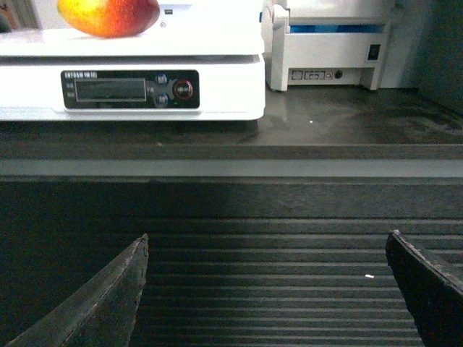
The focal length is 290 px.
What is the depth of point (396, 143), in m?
0.30
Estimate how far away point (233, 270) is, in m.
0.37
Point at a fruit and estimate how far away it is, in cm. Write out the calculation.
Pixel: (105, 18)
Edge pixels: (64, 18), (157, 18)
Size in the image = 157 - 64 = 93 px
Actual size ≈ 10.4 cm
Depth = focal length × actual size / size in the image = 290 × 10.4 / 93 = 32.4 cm
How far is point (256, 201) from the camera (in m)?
0.32
